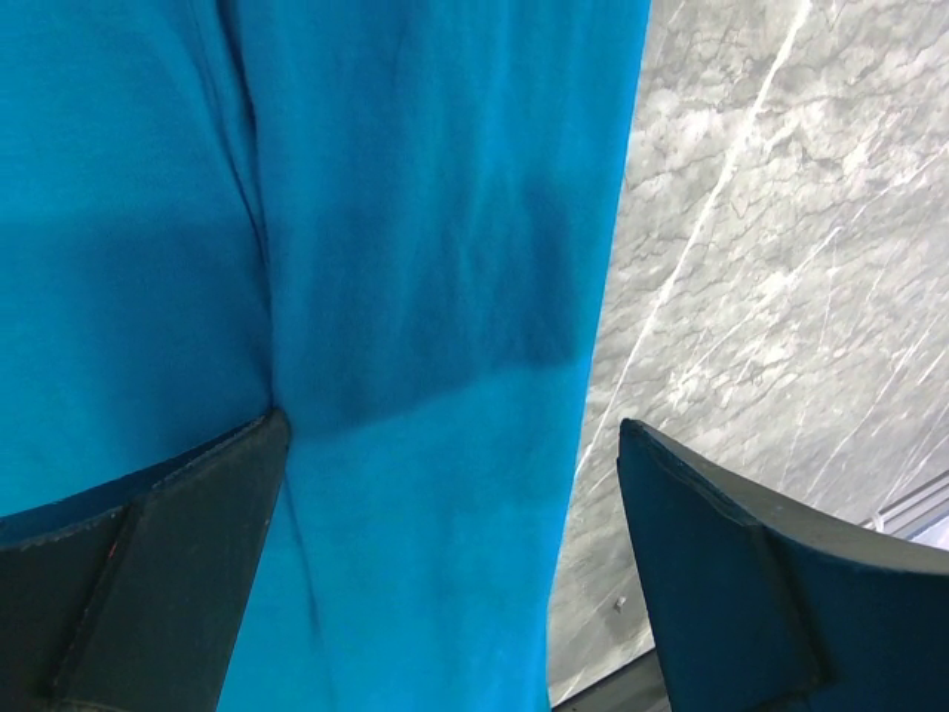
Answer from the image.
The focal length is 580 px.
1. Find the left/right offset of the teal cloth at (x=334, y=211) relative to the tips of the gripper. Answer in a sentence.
The left-right offset of the teal cloth at (x=334, y=211) with respect to the end effector is 25 millimetres left.
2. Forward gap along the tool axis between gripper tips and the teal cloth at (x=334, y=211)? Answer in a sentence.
Along where the gripper points, the separation between its tips and the teal cloth at (x=334, y=211) is 26 millimetres.
